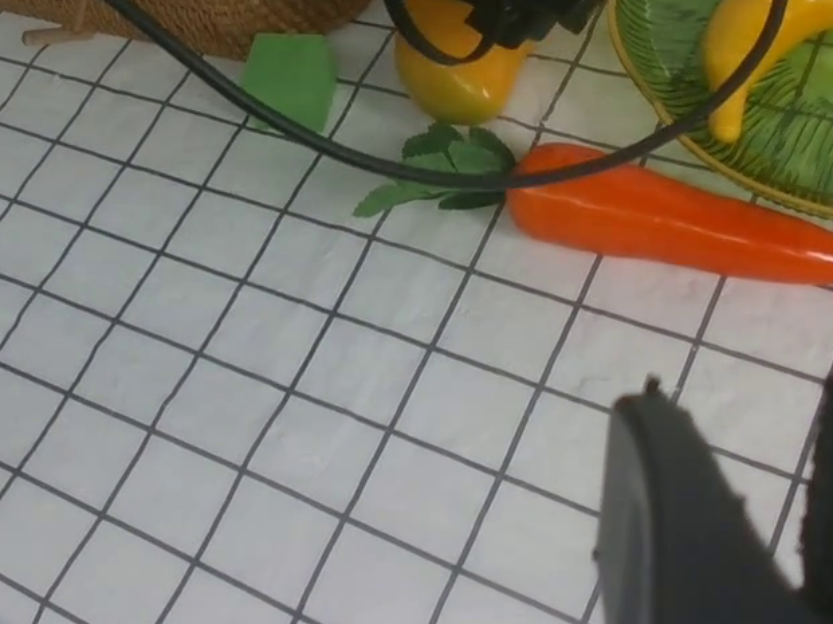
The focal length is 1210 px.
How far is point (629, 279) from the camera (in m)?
0.50
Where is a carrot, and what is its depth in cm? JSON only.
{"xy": [676, 228], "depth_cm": 48.2}
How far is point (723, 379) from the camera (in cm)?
46.6
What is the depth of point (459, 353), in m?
0.50
